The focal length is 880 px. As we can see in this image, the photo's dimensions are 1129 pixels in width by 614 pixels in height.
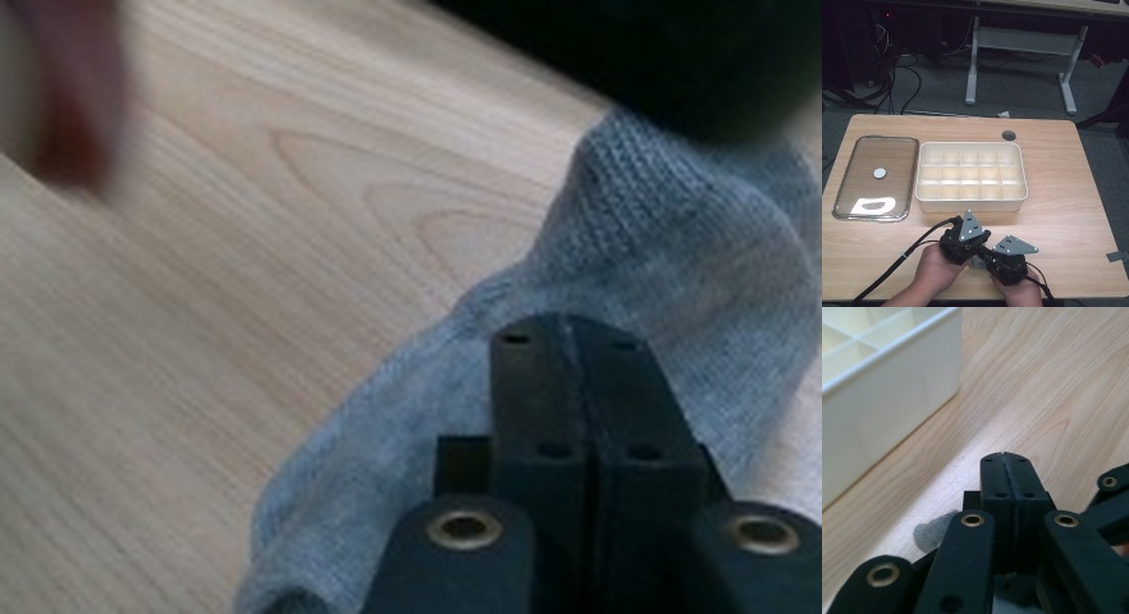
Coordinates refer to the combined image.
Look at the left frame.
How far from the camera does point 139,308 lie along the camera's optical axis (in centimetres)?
16.8

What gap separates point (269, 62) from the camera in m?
0.215

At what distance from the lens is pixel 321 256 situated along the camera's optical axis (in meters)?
0.168

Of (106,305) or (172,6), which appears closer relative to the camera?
(106,305)

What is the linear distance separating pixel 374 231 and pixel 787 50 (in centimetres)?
11.8

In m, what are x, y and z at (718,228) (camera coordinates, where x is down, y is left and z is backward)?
(-0.009, -0.034, -0.094)

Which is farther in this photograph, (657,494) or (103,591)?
(103,591)

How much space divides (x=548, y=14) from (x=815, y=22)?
0.017 meters

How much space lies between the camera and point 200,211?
18.3 cm

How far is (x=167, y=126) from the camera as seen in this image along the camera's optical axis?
0.205 meters

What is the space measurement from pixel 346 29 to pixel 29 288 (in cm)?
9.5

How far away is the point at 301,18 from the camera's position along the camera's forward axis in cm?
22.6

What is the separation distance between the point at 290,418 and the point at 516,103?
86mm

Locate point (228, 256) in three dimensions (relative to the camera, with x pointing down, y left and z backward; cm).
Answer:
(-0.9, 3.4, -17.3)

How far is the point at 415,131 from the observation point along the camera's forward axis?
187 millimetres

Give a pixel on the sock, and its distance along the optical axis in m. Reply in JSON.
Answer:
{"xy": [646, 284], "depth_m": 0.095}

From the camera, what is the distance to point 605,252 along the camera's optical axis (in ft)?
0.314

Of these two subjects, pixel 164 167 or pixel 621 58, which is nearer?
pixel 621 58
